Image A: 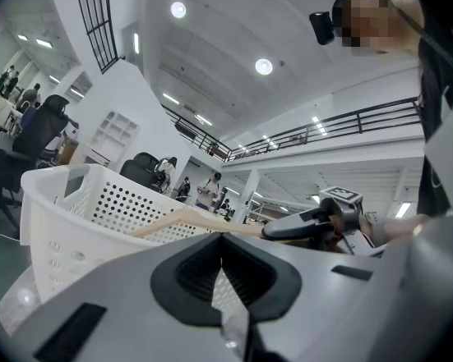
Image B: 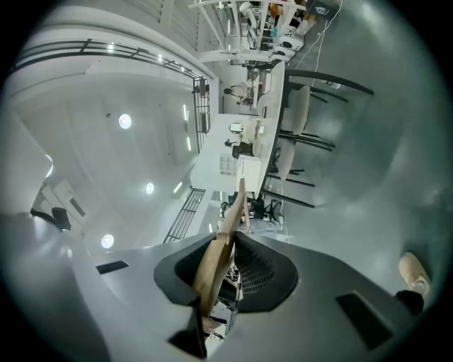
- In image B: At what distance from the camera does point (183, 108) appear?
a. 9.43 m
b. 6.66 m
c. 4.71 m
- b. 6.66 m
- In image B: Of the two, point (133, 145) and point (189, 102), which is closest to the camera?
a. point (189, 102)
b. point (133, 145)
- b. point (133, 145)
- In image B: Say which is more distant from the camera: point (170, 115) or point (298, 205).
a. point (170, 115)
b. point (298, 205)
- a. point (170, 115)
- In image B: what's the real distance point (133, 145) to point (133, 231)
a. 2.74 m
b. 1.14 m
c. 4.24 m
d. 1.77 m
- c. 4.24 m
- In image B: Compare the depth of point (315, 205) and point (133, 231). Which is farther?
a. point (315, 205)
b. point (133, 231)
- b. point (133, 231)
